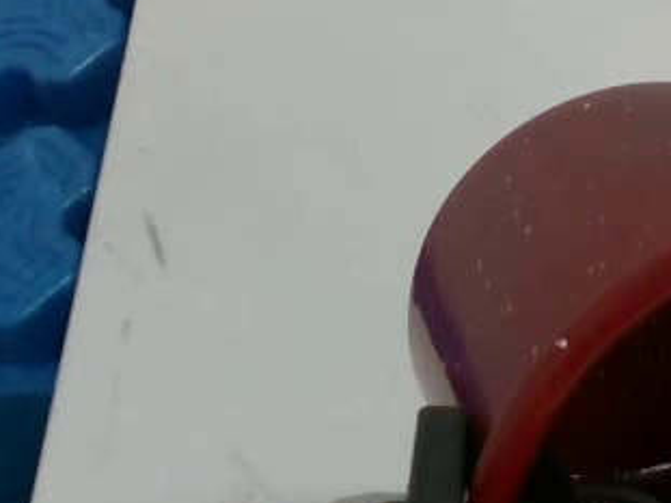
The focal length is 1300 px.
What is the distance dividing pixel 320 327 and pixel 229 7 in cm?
19.8

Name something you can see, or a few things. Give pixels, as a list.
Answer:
- mug [648, 331]

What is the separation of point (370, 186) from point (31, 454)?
0.246 meters

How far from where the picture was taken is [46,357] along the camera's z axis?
61.9 centimetres

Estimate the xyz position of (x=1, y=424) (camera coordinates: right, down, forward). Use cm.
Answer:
(-16.8, 8.7, 64.6)

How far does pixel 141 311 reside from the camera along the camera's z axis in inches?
21.62

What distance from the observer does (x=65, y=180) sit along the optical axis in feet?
2.085

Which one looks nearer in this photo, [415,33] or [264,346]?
[264,346]

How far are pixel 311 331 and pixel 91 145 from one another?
20.0cm

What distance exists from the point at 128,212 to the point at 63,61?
5.63 inches

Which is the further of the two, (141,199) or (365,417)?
(141,199)

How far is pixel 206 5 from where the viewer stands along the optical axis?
653mm

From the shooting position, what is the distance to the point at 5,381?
621 millimetres

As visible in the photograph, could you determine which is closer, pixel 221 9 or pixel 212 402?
pixel 212 402

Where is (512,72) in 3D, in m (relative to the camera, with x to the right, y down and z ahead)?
(0.078, -0.079, 0.589)

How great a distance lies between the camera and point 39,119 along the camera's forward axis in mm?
706

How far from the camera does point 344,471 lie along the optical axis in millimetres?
488

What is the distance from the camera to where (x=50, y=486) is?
507 millimetres
